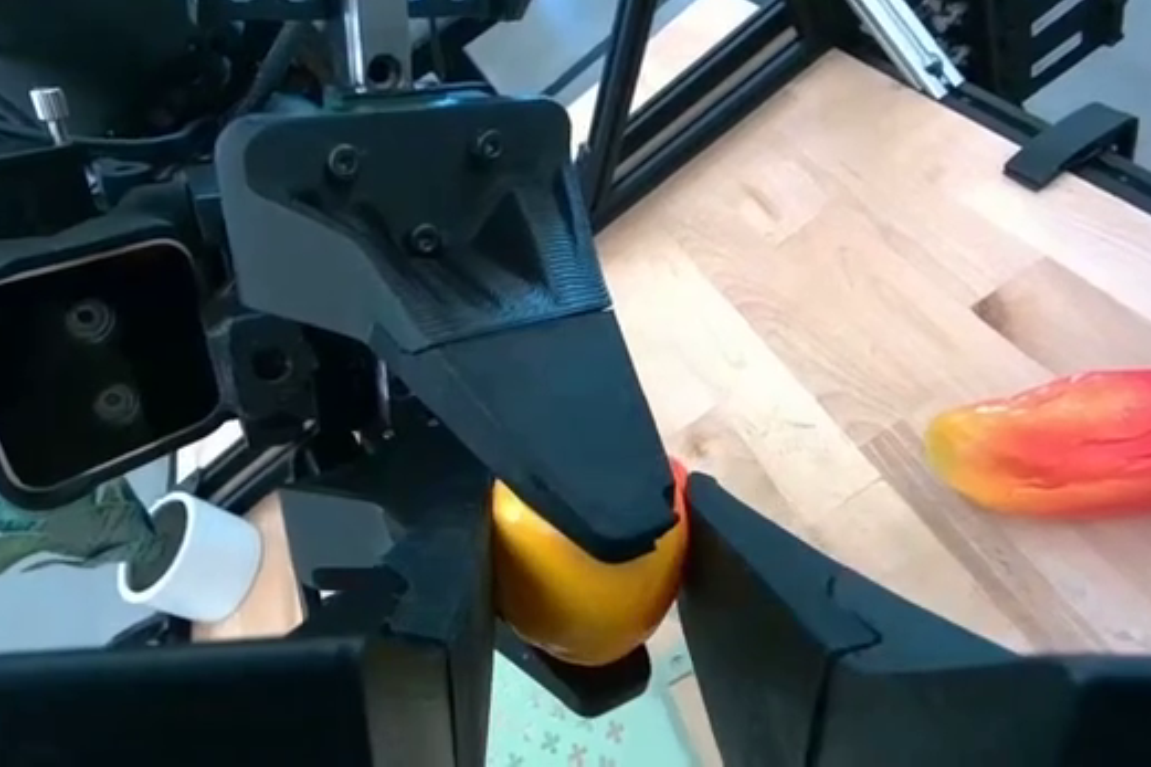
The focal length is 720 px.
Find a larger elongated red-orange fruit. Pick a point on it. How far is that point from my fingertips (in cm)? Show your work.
Where the fingertips would meet: pixel (586, 501), depth: about 11.0 cm
Larger elongated red-orange fruit: pixel (1096, 445), depth: about 28.5 cm
Ahead = object depth - fingertip depth = 28.5 - 11.0 = 17.5 cm
Right of the fingertips: about 22.2 cm
Down from the fingertips: about 0.9 cm
Straight-line distance = sqrt(ahead^2 + right^2 + down^2) = sqrt(17.5^2 + 22.2^2 + 0.9^2) = 28.3 cm
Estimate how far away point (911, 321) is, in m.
0.406
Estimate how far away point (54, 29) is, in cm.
15.5
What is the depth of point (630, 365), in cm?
9.5
